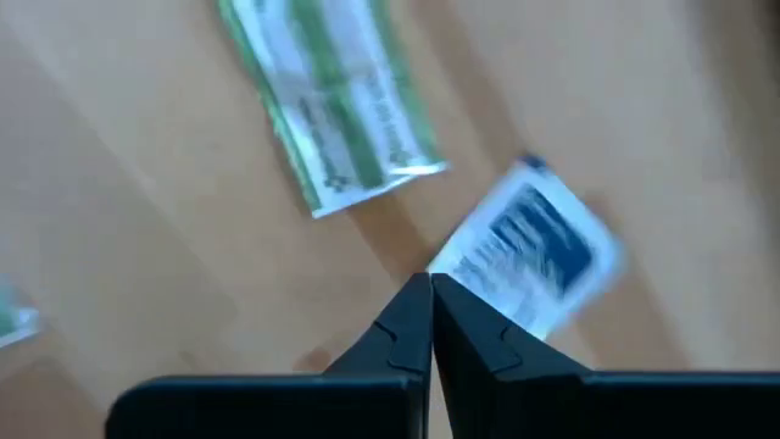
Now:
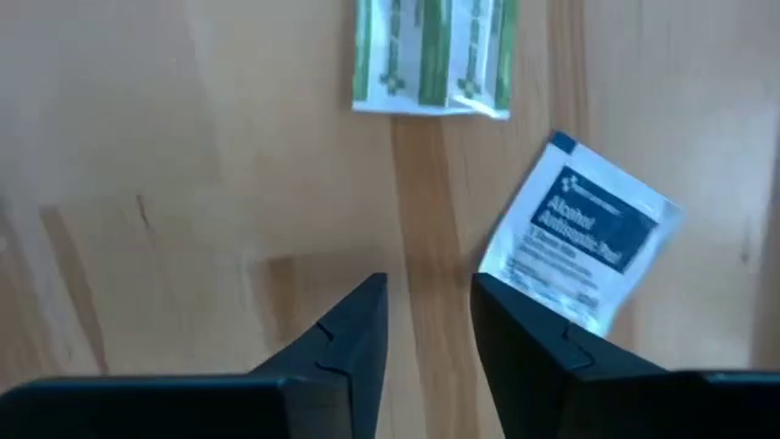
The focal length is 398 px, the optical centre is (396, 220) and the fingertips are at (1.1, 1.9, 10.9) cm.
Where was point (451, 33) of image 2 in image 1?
[364, 124]
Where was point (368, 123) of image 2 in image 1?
[332, 221]
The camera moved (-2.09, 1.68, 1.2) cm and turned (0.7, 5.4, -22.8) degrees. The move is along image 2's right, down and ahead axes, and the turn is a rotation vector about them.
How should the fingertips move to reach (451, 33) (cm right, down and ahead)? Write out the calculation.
Same point in image 1: (364, 124)
Lens distortion: small
Without the rotation = (364, 124) rotated by (-0.7, -5.4, 22.8) degrees = (366, 116)
Disparity in x = 366 - 451 = -85 px
Pixels from centre = 366 - 396 = -30 px
Depth = (focal length * move right - pixels from centre * move ahead) / disparity = (398 * (-2.09) - (-30) * 1.2) / (-85) = (-831.82 - (-36)) / (-85) = -795.82 / (-85) = 9.4 cm
Right of the camera = (x - centre x) * depth / focal length = (451 - 396) * 9.4 / 398 = 1.3 cm
Down from the camera = (y - centre y) * depth / focal length = (33 - 220) * 9.4 / 398 = -4.4 cm
From the fingertips = (right, down, depth) - fingertips = (1.3, -4.4, 9.4) - (1.1, 1.9, 10.9) = (0.2, -6.3, -1.5) cm
Between the fingers? no
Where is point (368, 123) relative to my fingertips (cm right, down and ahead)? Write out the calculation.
Same point in image 1: (332, 221)
Lens distortion: small
Without the rotation = (332, 221) rotated by (-0.7, -5.4, 22.8) degrees = (298, 193)
Disparity in x = 298 - 368 = -70 px
Pixels from centre = 298 - 396 = -98 px
Depth = (focal length * move right - pixels from centre * move ahead) / disparity = (398 * (-2.09) - (-98) * 1.2) / (-70) = (-831.82 - (-117.6)) / (-70) = -714.22 / (-70) = 10.2 cm
Right of the camera = (x - centre x) * depth / focal length = (368 - 396) * 10.2 / 398 = -0.7 cm
Down from the camera = (y - centre y) * depth / focal length = (123 - 220) * 10.2 / 398 = -2.5 cm
From the fingertips = (right, down, depth) - fingertips = (-0.7, -2.5, 10.2) - (1.1, 1.9, 10.9) = (-1.8, -4.4, -0.7) cm
Between the fingers? no
